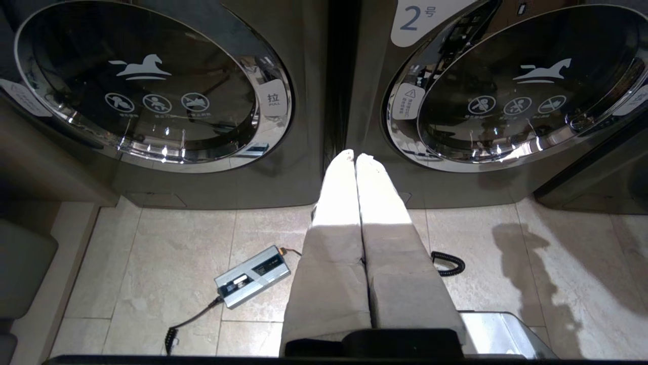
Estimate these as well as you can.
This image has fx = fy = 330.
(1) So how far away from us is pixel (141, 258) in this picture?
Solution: 1074 millimeters
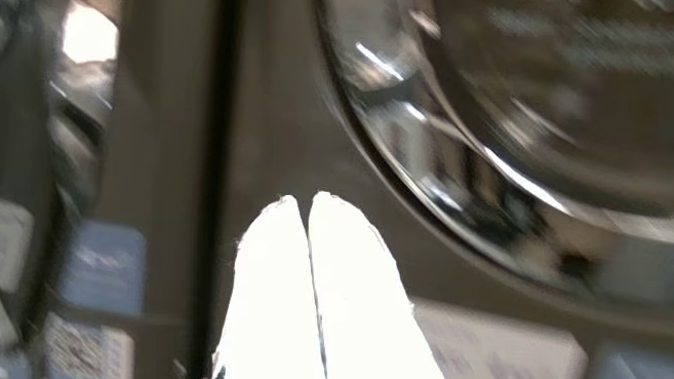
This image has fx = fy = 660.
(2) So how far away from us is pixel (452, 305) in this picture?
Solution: 560 millimeters
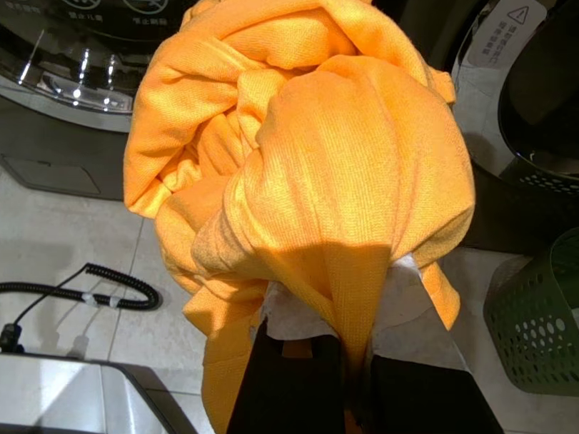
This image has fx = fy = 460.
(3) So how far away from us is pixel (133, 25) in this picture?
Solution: 569 millimeters
